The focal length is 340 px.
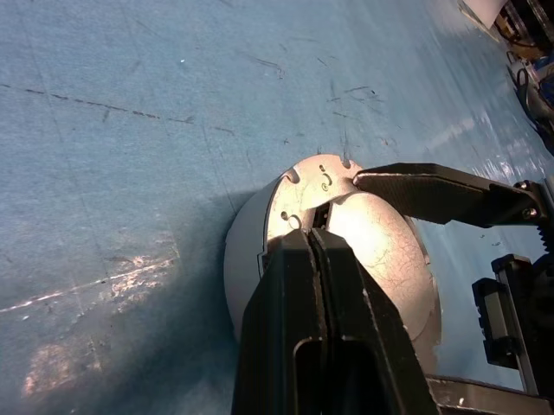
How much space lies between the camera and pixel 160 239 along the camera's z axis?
0.12 m

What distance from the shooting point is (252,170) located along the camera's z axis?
0.16 m

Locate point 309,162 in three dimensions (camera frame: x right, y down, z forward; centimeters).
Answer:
(1.3, -1.7, 12.6)

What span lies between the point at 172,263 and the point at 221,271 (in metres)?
0.02

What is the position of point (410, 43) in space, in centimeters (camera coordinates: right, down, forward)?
(15.6, -19.0, 38.4)

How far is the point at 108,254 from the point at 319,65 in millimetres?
191

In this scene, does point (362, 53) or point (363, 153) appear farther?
point (362, 53)

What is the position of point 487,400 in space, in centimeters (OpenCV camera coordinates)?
(6.0, 5.4, 9.3)

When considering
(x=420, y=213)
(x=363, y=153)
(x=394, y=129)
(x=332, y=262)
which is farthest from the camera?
(x=394, y=129)

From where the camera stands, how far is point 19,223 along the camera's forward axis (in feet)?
0.30

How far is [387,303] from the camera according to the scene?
0.221 ft

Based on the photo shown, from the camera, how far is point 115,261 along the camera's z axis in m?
0.10

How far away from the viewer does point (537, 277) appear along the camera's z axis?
14.1 centimetres

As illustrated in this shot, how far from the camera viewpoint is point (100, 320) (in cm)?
9.6

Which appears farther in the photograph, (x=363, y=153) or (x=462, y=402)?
(x=363, y=153)

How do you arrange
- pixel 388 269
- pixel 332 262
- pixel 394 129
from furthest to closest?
pixel 394 129
pixel 388 269
pixel 332 262

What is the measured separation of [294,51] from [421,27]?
1.029 ft

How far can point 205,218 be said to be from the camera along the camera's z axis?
0.13 meters

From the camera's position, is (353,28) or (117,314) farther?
(353,28)

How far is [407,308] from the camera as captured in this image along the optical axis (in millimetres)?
119

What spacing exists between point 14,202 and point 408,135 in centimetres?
27.3

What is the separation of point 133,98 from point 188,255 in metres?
0.06

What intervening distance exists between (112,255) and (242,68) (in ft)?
0.40
